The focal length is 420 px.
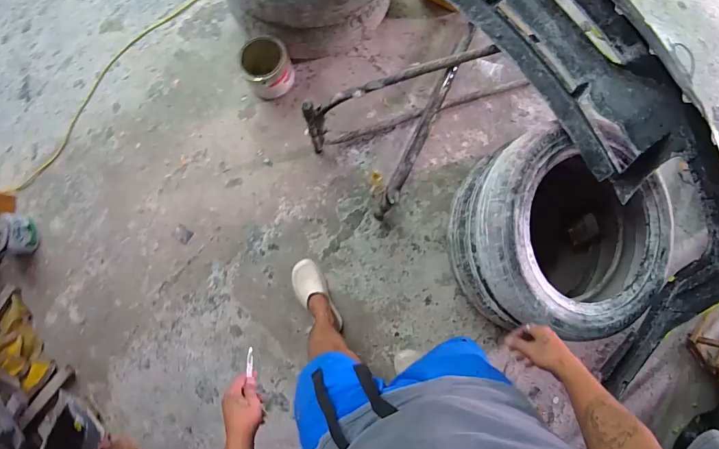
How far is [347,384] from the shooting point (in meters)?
0.66

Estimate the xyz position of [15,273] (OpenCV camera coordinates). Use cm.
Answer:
(-154.3, 21.5, 141.9)

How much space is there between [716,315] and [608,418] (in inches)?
66.30

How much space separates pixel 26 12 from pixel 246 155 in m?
1.52

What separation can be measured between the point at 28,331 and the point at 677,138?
2412 millimetres

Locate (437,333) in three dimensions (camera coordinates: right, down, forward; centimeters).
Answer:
(27.4, 37.6, 141.3)

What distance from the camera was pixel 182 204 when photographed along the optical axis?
4.626 feet

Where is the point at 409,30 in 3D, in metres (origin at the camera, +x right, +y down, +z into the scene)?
(0.197, -0.740, 1.486)

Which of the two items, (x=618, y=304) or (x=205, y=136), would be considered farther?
(x=205, y=136)

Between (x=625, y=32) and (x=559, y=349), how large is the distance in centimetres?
83.4

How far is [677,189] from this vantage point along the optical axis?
1.50 m

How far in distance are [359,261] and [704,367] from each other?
159.1 centimetres

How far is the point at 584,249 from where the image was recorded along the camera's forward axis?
1.46 meters

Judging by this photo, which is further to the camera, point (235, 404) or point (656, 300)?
point (656, 300)

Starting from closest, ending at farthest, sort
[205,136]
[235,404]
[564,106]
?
[235,404] → [564,106] → [205,136]

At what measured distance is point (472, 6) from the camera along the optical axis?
97.1 cm

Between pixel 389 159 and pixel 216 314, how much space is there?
2.652ft

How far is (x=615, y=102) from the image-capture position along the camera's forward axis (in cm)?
92.5

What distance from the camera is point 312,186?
1451 mm

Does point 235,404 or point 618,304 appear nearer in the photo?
point 235,404

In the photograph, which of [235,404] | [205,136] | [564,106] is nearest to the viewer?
[235,404]

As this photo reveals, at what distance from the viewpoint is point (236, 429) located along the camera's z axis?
0.56 m

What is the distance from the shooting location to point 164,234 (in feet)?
4.58
